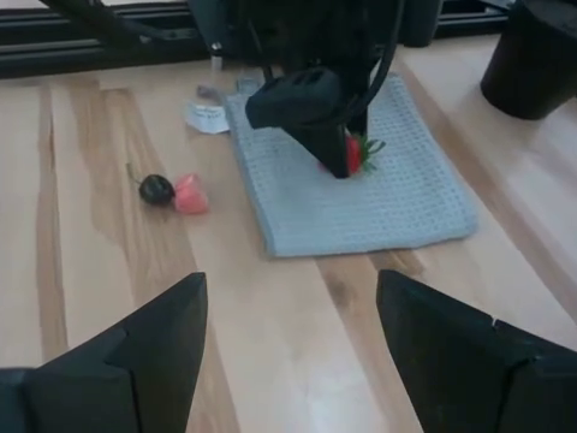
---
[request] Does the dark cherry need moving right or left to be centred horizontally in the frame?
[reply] Right.
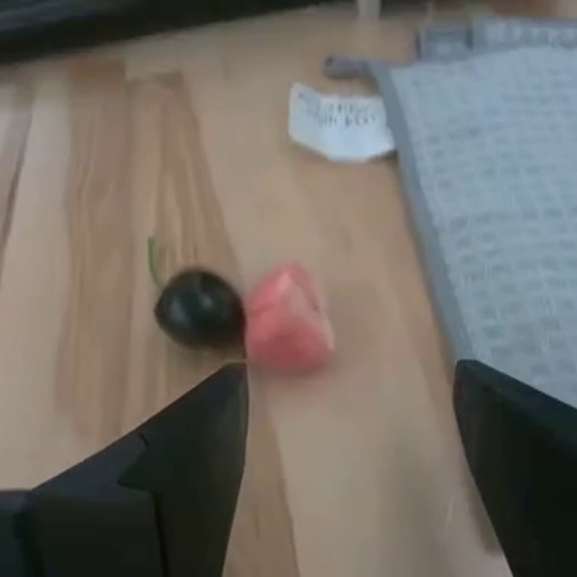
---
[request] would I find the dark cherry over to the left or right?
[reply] Left.
